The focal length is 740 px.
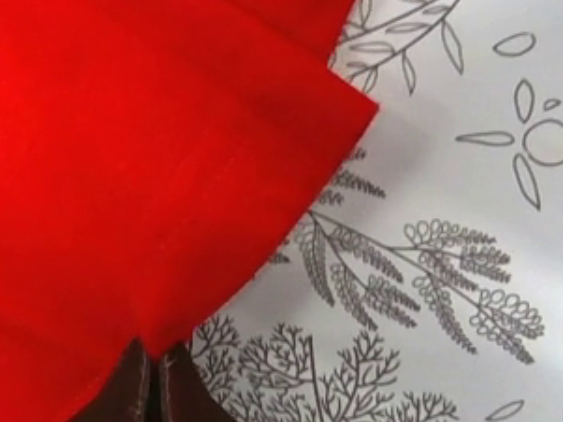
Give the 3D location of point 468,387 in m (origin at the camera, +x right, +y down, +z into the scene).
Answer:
(0.036, 0.034, 0.147)

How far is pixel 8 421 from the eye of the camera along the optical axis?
158 millimetres

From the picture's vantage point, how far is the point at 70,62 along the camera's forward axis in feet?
0.456

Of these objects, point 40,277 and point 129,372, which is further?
point 40,277

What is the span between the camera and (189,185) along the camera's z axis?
5.58 inches

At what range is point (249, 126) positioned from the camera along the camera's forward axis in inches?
5.48

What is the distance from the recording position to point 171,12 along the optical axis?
0.135m

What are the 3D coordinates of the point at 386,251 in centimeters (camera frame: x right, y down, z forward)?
(1.9, 0.8, 14.2)

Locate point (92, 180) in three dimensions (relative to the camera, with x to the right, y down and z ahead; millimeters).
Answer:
(-38, -6, 143)

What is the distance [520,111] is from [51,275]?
94 millimetres

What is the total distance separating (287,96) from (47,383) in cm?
8.1

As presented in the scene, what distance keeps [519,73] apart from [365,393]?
2.59 inches

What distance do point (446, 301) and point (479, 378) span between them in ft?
0.055

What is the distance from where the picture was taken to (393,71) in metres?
0.135

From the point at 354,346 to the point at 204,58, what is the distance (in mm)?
63

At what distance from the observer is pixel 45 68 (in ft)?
0.457

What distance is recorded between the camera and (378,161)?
13.9cm

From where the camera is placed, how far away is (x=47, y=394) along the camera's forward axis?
0.156 m

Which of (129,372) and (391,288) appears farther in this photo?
(391,288)

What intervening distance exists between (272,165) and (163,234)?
0.083ft
